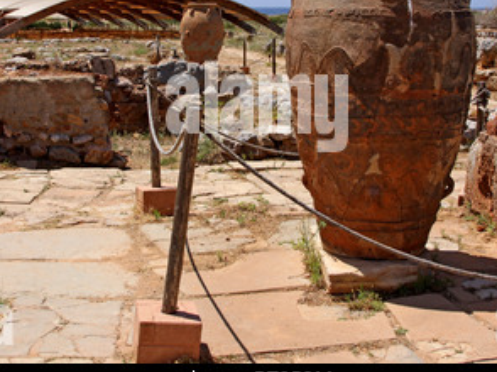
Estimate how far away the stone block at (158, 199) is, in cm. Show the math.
Endpoints: (136, 201), (175, 201)
Real size ≈ 32.4 cm
Size in pixels = 175 − 136 = 39 px
Focal length ≈ 640 px
Depth = focal length × real size / size in pixels = 640 × 32.4 / 39 = 531.7 cm
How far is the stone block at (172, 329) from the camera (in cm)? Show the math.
Endpoints: (133, 331), (201, 331)
Real size ≈ 30.3 cm
Size in pixels = 201 − 133 = 68 px
Depth = focal length × real size / size in pixels = 640 × 30.3 / 68 = 285.2 cm
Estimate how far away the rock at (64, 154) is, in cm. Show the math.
Endpoints: (47, 151), (81, 157)
Real size ≈ 37.9 cm
Size in pixels = √((81 − 47)² + (157 − 151)²) = 35 px
Depth = focal length × real size / size in pixels = 640 × 37.9 / 35 = 693.0 cm
